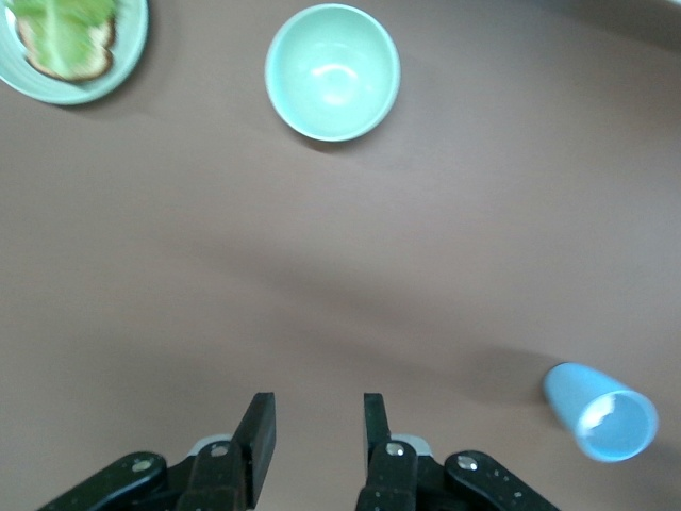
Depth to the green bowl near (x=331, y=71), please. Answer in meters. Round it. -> about 0.46 m
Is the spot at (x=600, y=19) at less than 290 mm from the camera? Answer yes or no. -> no
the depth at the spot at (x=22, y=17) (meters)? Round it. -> about 0.44 m
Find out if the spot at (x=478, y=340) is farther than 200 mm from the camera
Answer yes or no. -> yes
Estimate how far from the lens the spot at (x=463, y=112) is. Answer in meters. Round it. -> about 0.48 m
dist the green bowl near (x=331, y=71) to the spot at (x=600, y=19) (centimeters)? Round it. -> about 31 cm
